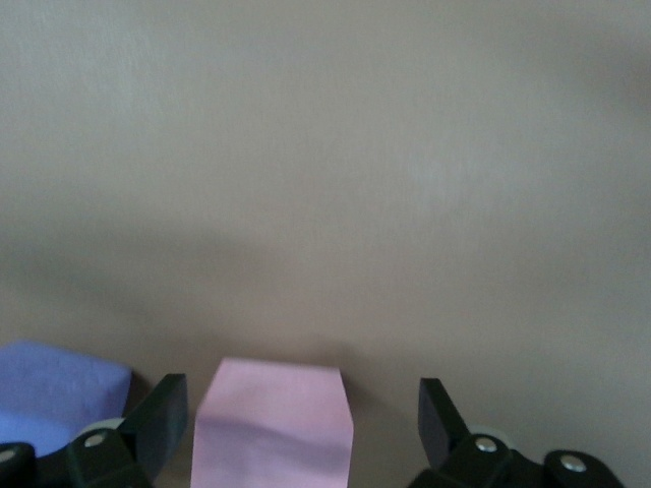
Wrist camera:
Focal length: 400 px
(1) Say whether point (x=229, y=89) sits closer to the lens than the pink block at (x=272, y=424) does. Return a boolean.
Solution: False
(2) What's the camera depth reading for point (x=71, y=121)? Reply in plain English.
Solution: It's about 192 mm away.
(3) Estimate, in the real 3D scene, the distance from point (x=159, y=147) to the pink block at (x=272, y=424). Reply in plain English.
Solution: 141 mm
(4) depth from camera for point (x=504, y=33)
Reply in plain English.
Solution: It's 204 mm away.
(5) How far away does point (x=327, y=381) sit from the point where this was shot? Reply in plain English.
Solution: Point (x=327, y=381) sits about 196 mm away.
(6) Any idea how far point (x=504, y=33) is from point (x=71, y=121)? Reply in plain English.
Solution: They're about 224 mm apart.
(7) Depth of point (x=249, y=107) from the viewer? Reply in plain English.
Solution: It's roughly 198 mm from the lens.
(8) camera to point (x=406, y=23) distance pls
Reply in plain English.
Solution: Roughly 200 mm from the viewpoint.
